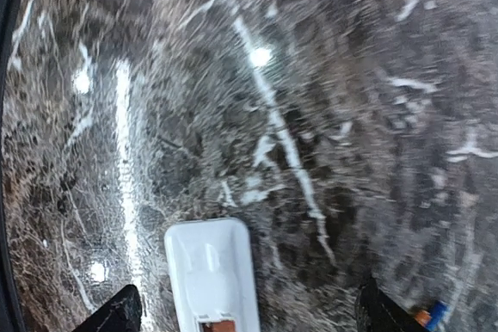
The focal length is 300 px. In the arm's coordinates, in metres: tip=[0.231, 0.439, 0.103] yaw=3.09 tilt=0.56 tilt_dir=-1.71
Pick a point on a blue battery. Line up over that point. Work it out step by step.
Blue battery: at (438, 311)
Going straight down, the gripper lands at: (242, 259)
Offset right in the image ≈ 0.145 m
Offset up in the image ≈ -0.059 m
Image right, in the arm's axes = (cos(yaw), sin(yaw)) = (cos(3.09), sin(3.09)) = (-0.999, 0.052)
Image up, in the arm's axes = (-sin(yaw), cos(yaw)) = (-0.052, -0.999)
Move = offset right * image right + offset up * image up = 0.145 * (-0.999, 0.052) + (-0.059) * (-0.052, -0.999) = (-0.142, 0.066) m
Target = tip + move = (0.231, 0.439) + (-0.142, 0.066) = (0.089, 0.505) m
Length of the move = sqrt((-0.142)^2 + 0.066^2) = 0.157 m
Lined up to begin with (within 0.02 m)? 0.157 >= 0.02, so no
